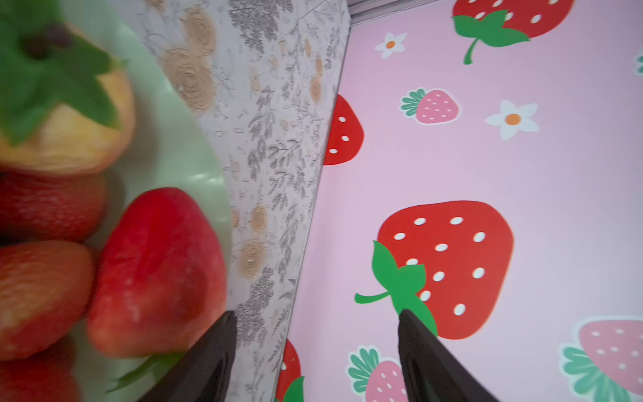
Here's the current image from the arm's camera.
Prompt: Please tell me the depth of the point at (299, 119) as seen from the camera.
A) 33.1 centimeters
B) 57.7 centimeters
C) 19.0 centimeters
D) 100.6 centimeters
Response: A

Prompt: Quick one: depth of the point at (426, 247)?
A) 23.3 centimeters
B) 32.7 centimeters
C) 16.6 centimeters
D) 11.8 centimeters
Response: B

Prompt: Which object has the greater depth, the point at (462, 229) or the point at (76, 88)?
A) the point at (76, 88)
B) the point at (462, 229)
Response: B

